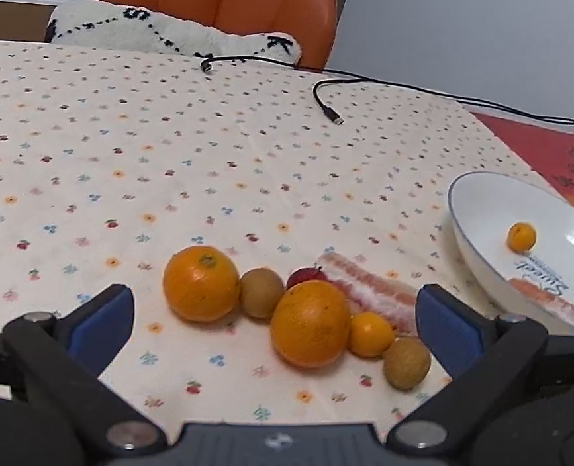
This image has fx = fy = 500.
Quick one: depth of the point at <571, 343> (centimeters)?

8.9 cm

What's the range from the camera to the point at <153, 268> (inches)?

10.5 in

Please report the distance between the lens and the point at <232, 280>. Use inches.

9.4 in

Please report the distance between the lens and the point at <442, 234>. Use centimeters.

38.6 cm

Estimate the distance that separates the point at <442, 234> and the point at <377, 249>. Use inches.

3.0 in

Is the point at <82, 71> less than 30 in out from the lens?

yep

